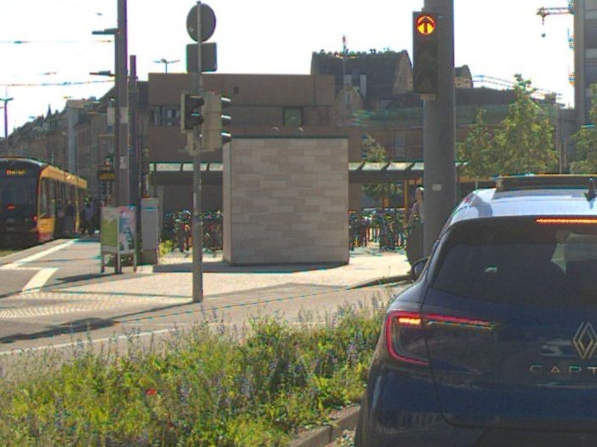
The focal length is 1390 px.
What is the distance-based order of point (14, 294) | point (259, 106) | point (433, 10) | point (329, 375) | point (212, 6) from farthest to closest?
point (259, 106) → point (14, 294) → point (212, 6) → point (433, 10) → point (329, 375)

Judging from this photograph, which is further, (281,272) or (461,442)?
(281,272)

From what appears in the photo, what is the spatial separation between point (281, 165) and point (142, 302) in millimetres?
10480

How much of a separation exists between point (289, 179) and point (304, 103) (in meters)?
38.3

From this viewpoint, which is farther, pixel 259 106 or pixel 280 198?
pixel 259 106

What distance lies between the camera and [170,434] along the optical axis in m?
8.22

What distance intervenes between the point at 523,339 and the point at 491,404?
9.7 inches

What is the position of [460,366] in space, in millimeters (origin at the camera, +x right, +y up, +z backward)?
(583, -493, -5013)

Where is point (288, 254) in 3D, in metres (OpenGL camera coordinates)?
(-0.21, -0.68, -32.74)

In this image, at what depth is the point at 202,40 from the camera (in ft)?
74.7

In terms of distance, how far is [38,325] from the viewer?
62.5 ft

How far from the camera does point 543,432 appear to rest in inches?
193

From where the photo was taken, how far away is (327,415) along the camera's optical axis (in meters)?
9.04

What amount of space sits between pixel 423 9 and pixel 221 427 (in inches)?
284

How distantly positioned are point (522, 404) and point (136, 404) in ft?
13.6

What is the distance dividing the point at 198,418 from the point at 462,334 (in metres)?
4.06

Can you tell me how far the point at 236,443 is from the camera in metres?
7.72

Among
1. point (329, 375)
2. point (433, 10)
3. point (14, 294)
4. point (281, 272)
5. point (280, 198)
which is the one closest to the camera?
point (329, 375)

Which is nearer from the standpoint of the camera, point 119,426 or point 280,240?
point 119,426

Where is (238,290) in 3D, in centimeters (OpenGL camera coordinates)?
(-103, -111, -2483)

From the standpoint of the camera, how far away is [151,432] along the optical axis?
7107 mm

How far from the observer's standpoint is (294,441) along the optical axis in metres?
8.15

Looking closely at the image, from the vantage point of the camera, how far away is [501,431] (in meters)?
4.87
